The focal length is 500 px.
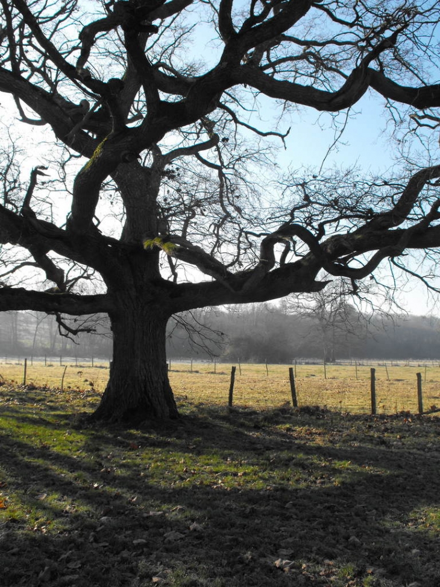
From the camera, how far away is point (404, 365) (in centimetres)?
6762

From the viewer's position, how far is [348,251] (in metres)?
10.9

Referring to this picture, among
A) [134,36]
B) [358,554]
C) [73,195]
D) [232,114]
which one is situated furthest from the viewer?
[232,114]

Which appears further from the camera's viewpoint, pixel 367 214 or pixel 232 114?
pixel 232 114

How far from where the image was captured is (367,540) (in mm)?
5141

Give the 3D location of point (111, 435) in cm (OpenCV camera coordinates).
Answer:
(-220, 289, 1009)

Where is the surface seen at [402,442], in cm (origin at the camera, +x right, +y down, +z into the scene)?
(385, 313, 1044)

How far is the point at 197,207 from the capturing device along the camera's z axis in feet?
37.7

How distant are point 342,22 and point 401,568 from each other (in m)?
9.07

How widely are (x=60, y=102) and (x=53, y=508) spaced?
9.58 metres

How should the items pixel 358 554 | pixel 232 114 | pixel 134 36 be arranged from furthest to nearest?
pixel 232 114
pixel 134 36
pixel 358 554

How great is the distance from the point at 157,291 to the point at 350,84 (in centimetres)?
634

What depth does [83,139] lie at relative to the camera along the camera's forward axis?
1176 cm

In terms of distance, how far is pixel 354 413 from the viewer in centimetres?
1531

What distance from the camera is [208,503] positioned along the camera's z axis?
6152 millimetres

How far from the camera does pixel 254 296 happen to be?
446 inches

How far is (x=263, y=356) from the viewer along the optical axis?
67375 mm

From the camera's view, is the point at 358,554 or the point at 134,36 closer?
the point at 358,554

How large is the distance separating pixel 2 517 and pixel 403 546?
13.9 ft

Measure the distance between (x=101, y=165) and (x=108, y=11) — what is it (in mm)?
2980

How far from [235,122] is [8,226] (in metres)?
6.43

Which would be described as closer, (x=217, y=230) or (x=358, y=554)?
(x=358, y=554)

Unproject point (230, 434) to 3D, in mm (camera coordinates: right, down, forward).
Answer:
(225, 3009, 10578)
